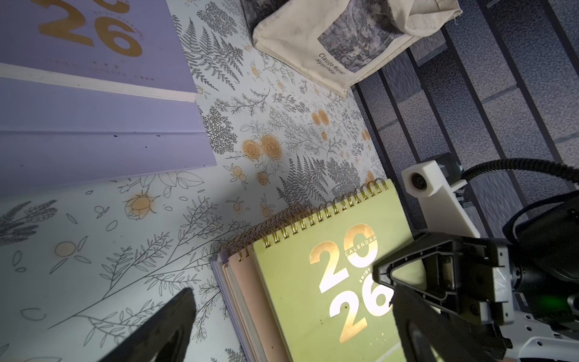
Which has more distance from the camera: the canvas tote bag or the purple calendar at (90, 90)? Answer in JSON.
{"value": "canvas tote bag"}

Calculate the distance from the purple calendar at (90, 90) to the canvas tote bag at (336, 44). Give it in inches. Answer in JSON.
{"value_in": 15.4}

